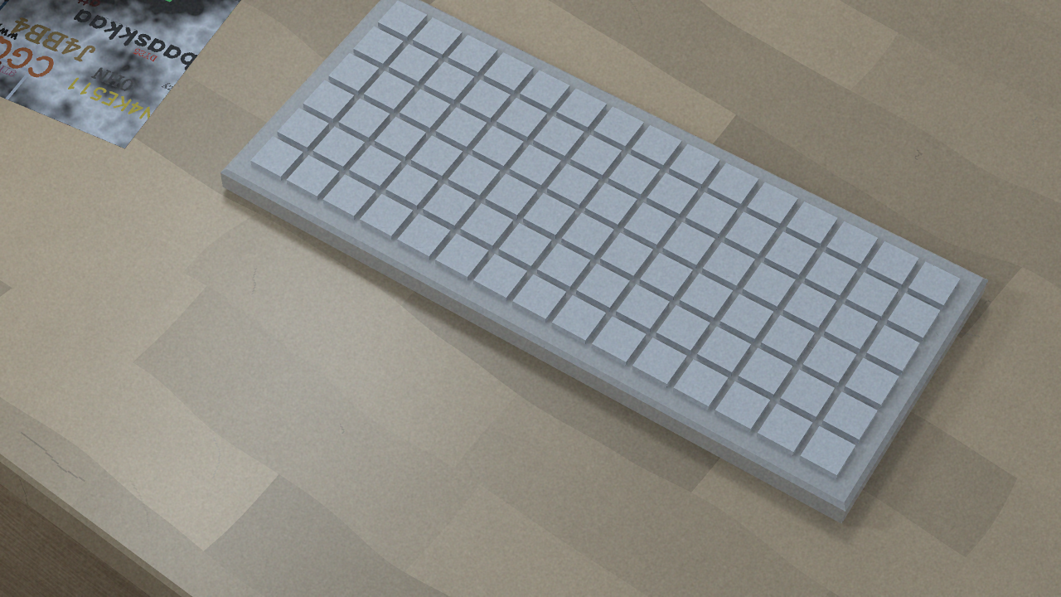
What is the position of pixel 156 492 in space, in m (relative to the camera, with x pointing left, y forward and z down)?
(0.146, 0.778, 0.076)

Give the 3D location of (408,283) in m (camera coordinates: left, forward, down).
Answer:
(0.051, 0.830, -0.006)

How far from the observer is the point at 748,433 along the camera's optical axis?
2.568ft

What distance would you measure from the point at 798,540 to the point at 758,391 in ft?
0.20

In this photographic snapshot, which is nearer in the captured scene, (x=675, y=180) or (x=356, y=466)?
(x=356, y=466)

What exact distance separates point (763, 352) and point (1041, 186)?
165 mm

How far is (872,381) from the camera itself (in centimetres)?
79.4

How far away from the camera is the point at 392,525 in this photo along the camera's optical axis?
772mm

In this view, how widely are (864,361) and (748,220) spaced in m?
0.08

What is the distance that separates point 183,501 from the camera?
30.55 inches

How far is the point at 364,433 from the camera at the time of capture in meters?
0.80

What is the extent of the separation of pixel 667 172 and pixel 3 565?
1033 mm

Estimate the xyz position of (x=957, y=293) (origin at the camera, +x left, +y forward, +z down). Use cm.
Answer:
(-17.7, 82.3, -0.2)

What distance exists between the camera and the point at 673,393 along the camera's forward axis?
0.79 metres

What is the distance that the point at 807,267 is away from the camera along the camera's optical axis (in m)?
0.83

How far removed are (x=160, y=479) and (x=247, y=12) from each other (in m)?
0.25

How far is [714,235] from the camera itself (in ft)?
2.74

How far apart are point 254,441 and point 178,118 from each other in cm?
17.2

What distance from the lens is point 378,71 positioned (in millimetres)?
883

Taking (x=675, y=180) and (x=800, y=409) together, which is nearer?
(x=800, y=409)
